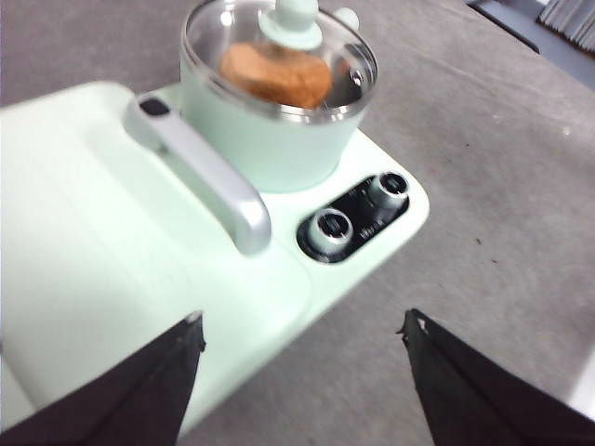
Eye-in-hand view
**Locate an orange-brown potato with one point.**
(276, 75)

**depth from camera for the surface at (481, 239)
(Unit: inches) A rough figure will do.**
Approximately 19 inches.

